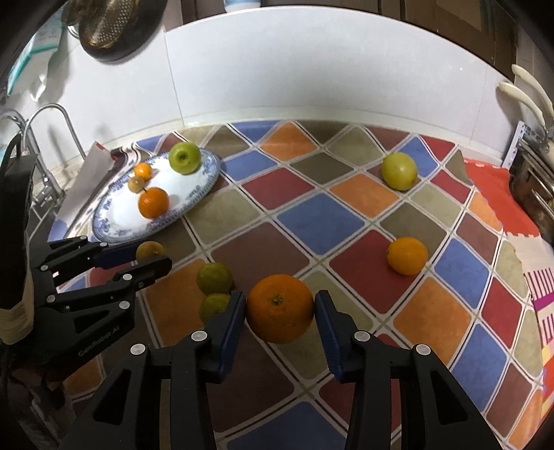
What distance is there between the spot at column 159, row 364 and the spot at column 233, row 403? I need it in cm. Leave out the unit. 8
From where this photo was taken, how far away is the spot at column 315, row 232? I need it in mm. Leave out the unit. 207
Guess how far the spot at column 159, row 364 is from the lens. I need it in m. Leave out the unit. 0.06
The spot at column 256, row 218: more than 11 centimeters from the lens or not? yep
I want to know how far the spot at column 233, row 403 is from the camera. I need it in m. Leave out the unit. 0.11
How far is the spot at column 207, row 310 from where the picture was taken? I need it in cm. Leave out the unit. 13
